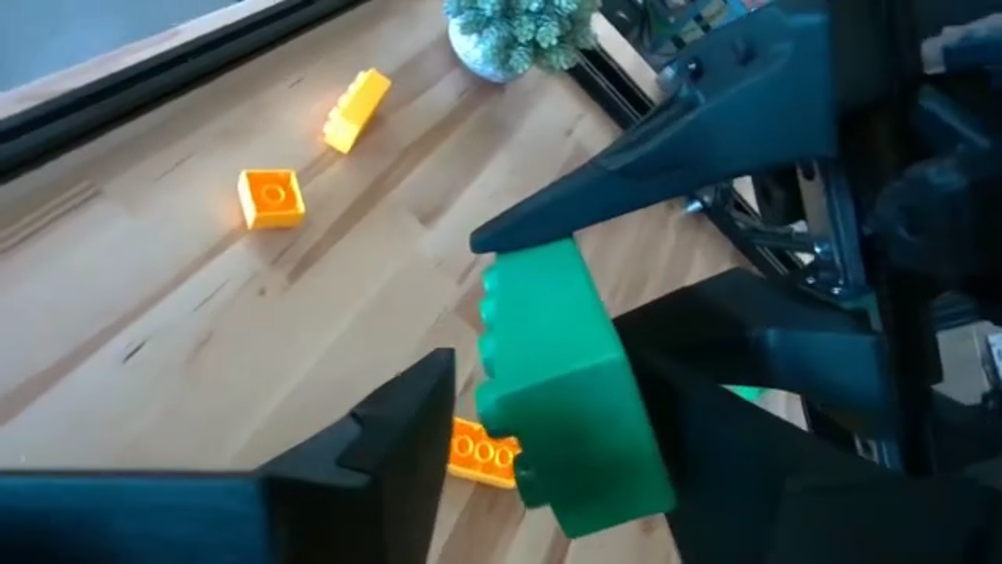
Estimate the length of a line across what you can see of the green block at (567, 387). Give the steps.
Actual size: about 2.6 cm
Opposite edges: (481, 418), (629, 366)
Size in pixels = sqrt((629 - 481)^2 + (418 - 366)^2) = 157 px
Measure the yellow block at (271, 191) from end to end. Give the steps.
Actual size: about 3.9 cm
Opposite edges: (271, 169), (271, 227)
Size in pixels = 227 - 169 = 58 px
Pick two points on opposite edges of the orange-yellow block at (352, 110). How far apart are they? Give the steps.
Actual size: about 7.2 cm
Opposite edges: (330, 146), (378, 72)
Size in pixels = sqrt((378 - 330)^2 + (146 - 72)^2) = 88 px
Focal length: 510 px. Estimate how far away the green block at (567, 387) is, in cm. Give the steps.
Depth = focal length * actual size / size in pixels = 510 * 2.6 / 157 = 8.4 cm
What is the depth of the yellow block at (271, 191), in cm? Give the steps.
Depth = focal length * actual size / size in pixels = 510 * 3.9 / 58 = 34.3 cm
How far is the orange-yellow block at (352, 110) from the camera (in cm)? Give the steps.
Depth = focal length * actual size / size in pixels = 510 * 7.2 / 88 = 41.7 cm
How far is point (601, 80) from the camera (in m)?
0.638
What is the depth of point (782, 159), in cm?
11.4
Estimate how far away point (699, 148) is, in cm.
11.4
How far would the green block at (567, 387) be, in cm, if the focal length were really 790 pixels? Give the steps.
Depth = focal length * actual size / size in pixels = 790 * 2.6 / 157 = 13.1 cm
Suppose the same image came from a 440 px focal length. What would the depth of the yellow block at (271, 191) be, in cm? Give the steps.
Depth = focal length * actual size / size in pixels = 440 * 3.9 / 58 = 29.6 cm
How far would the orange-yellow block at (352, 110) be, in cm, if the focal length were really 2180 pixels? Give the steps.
Depth = focal length * actual size / size in pixels = 2180 * 7.2 / 88 = 178.4 cm
